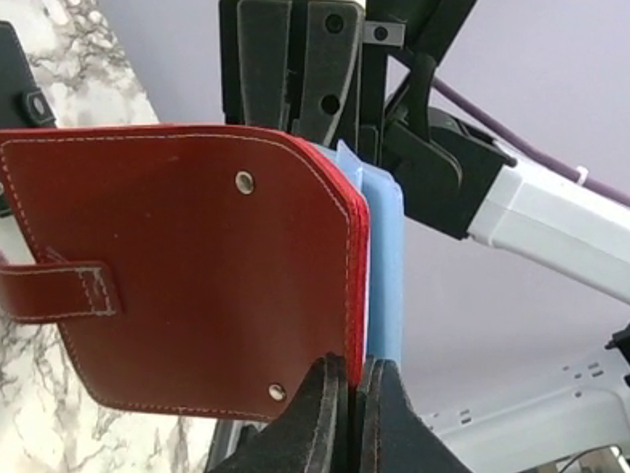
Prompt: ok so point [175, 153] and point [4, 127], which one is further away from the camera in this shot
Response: Point [4, 127]

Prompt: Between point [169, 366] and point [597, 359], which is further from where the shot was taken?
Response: Point [597, 359]

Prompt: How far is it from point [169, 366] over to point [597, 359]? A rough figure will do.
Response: 355 mm

